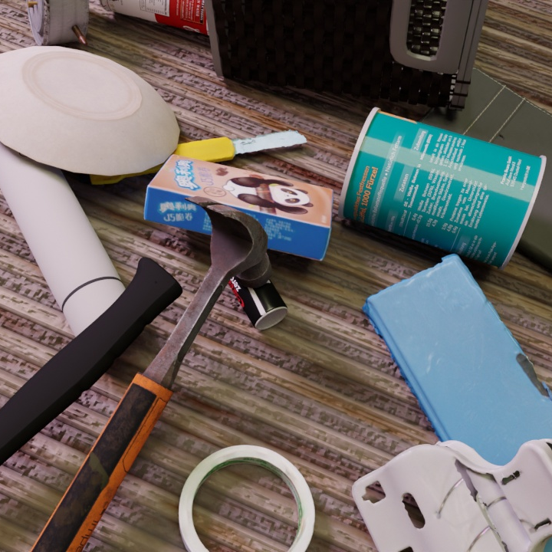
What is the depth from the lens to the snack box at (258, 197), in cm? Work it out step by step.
Opposite edges: (149, 184), (330, 225)
Real span across the view: about 15.9 cm
Apparent span = sqrt((330 - 149)^2 + (225 - 184)^2) = 186 px
Focal length: about 700 px
Depth = focal length * real span / apparent span = 700 * 15.9 / 186 = 59.8 cm
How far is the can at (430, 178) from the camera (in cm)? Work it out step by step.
Opposite edges: (350, 160), (529, 214)
Real span across the view: about 16.0 cm
Apparent span = sqrt((529 - 350)^2 + (214 - 160)^2) = 187 px
Depth = focal length * real span / apparent span = 700 * 16.0 / 187 = 59.9 cm
